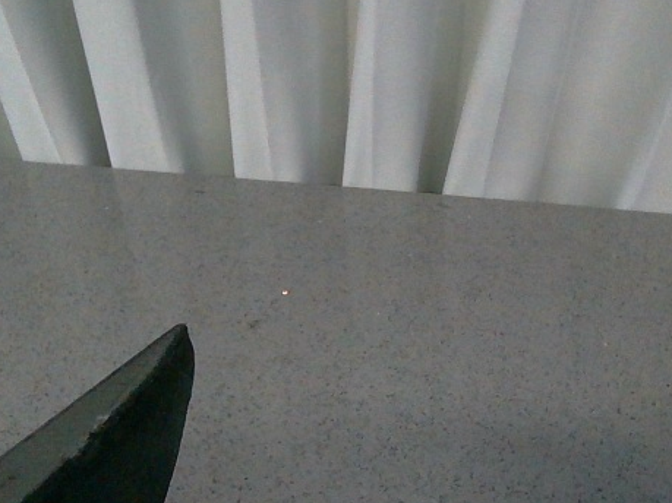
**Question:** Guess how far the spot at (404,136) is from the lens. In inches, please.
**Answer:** about 25.3 inches

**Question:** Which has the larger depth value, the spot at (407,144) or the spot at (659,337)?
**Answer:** the spot at (407,144)

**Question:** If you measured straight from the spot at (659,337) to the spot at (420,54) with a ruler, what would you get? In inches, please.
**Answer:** about 13.7 inches

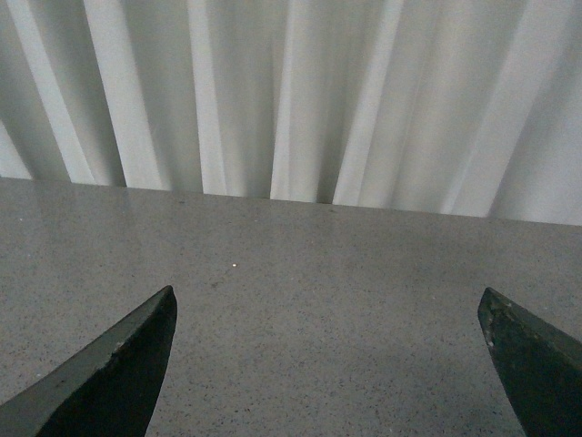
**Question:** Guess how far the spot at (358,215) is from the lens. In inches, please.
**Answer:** about 26.1 inches

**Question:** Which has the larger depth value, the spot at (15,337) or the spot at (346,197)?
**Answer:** the spot at (346,197)

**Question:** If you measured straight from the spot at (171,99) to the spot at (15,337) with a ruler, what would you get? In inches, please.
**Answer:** about 16.6 inches

